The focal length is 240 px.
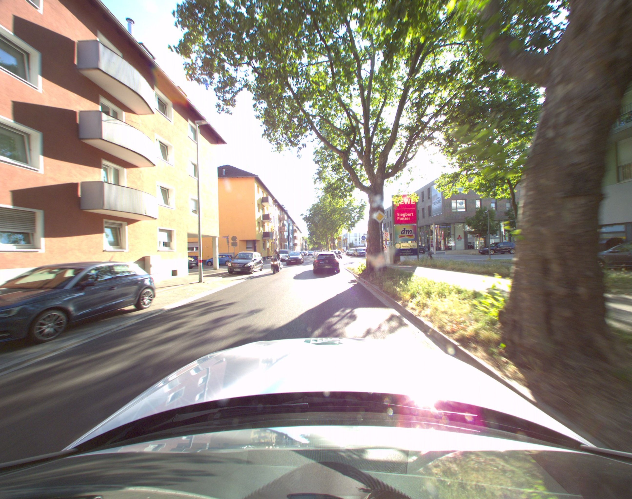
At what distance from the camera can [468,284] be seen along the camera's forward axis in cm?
630

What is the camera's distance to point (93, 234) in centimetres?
973

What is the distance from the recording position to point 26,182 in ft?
24.9

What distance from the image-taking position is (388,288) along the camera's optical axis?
7442 mm

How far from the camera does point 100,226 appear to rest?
10.1 metres

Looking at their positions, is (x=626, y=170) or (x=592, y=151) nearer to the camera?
(x=592, y=151)

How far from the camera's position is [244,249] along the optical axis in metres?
34.9

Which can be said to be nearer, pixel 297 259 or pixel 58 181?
pixel 58 181

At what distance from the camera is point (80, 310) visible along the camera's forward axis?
513 centimetres

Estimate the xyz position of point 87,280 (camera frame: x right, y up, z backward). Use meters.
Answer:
(-5.21, -0.72, -5.30)

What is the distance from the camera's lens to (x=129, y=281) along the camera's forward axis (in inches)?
250

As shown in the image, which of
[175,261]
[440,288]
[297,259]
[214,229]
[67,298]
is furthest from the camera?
[297,259]

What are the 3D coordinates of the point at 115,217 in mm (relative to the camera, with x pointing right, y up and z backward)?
(-9416, 1367, -10877)

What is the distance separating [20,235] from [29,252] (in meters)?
0.71

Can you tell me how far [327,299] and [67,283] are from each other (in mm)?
6130

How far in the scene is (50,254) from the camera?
819 cm

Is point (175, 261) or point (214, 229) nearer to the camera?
point (175, 261)

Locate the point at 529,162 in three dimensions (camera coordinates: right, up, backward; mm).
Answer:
(2417, 972, -2734)

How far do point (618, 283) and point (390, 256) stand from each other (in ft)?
45.7

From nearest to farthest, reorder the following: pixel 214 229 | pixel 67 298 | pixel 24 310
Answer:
1. pixel 24 310
2. pixel 67 298
3. pixel 214 229

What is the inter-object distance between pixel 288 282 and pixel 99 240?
8168 millimetres

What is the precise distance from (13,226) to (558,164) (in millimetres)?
13053

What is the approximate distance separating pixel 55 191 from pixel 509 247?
4203 centimetres
